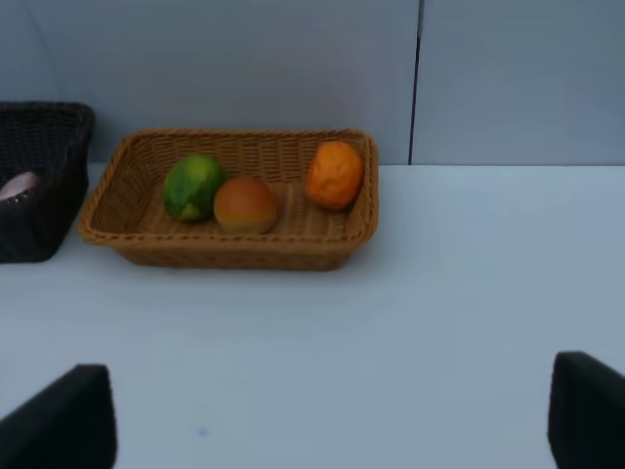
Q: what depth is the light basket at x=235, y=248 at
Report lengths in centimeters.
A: 55.0 centimeters.
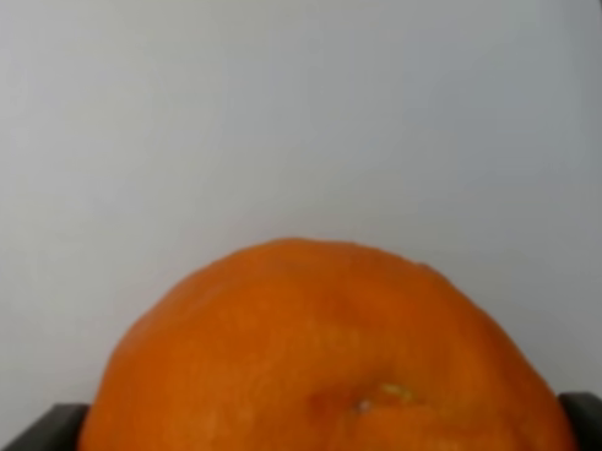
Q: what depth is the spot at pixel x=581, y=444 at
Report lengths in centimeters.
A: 10.5 centimeters.
